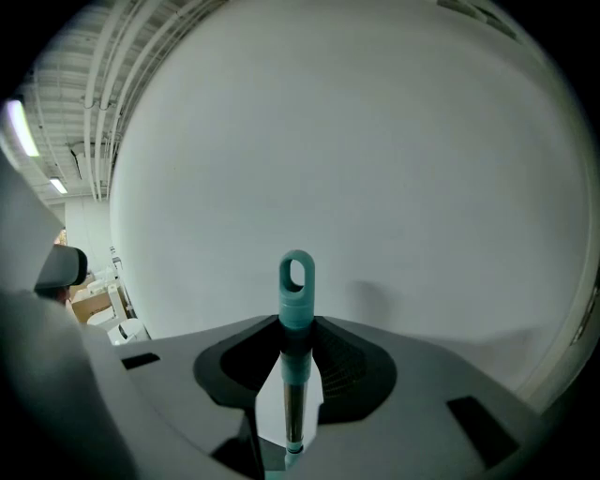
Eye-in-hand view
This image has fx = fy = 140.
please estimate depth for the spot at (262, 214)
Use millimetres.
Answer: about 123 millimetres
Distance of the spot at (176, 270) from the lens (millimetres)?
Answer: about 183 millimetres
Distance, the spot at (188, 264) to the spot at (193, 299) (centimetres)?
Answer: about 5.3 centimetres
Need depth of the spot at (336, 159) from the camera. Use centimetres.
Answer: about 10.2 centimetres
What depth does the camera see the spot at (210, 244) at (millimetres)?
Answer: about 153 millimetres
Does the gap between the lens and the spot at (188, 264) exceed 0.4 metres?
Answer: no
